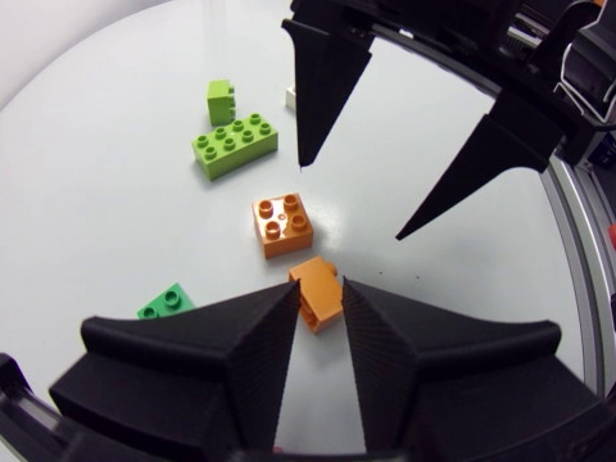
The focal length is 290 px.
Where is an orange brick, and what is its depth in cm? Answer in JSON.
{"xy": [282, 220], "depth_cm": 17.7}
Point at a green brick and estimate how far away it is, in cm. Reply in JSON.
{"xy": [236, 143], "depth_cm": 21.2}
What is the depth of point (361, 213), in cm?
20.9
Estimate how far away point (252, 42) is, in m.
0.37
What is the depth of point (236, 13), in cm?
45.8
